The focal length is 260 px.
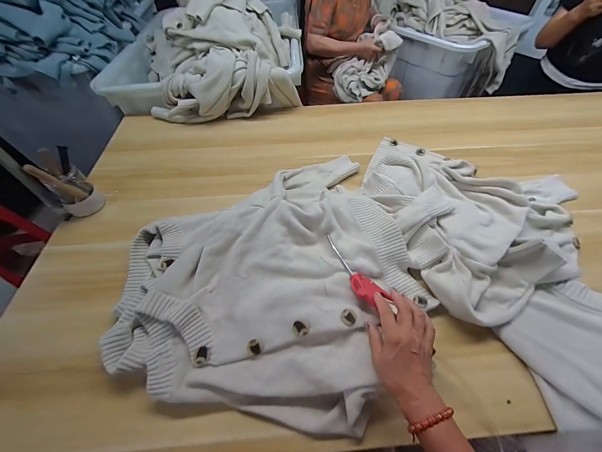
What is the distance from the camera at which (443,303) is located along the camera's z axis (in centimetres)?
49.1

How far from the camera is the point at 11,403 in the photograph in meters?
0.417

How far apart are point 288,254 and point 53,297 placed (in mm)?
476

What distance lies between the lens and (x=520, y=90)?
1460 mm

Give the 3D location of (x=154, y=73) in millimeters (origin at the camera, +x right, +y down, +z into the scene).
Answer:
(-692, -720, 1223)

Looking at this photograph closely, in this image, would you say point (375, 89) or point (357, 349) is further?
point (375, 89)

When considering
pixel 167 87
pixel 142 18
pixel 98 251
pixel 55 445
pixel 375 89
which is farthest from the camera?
pixel 142 18

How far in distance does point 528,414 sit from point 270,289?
0.456 m

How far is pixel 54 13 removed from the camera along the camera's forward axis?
110.7cm

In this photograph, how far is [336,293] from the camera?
46.5cm

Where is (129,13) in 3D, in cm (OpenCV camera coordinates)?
(-86.0, -106.6, 130.1)

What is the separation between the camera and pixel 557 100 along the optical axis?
1.055 m

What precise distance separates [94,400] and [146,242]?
29.6 cm

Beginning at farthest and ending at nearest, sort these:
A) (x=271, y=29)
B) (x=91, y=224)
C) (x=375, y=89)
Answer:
1. (x=375, y=89)
2. (x=271, y=29)
3. (x=91, y=224)

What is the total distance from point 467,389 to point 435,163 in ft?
1.740

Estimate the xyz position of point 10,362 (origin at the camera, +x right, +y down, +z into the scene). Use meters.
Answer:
(-0.493, 0.232, 0.440)

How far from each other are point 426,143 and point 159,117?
111.4 centimetres

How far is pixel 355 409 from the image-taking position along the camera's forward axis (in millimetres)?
386

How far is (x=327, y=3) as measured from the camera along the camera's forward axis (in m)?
1.087

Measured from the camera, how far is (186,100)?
0.895 m

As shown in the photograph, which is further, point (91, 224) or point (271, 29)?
point (271, 29)

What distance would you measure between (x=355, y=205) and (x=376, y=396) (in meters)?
0.357

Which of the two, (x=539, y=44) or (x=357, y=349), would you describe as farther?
(x=539, y=44)
